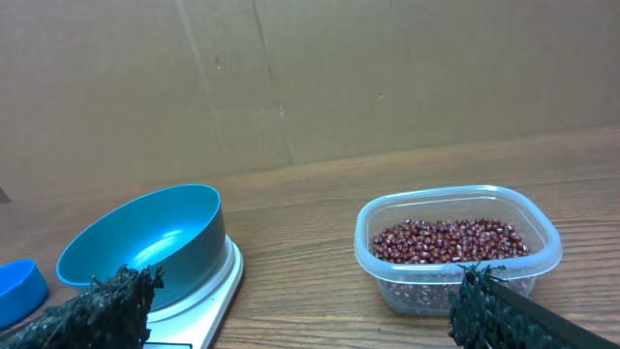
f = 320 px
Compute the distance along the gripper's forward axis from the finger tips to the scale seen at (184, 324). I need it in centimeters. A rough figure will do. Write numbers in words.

fourteen centimetres

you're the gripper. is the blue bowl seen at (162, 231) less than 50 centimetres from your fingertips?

yes

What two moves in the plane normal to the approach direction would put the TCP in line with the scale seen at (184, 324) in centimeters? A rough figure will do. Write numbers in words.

twelve centimetres left / nineteen centimetres down

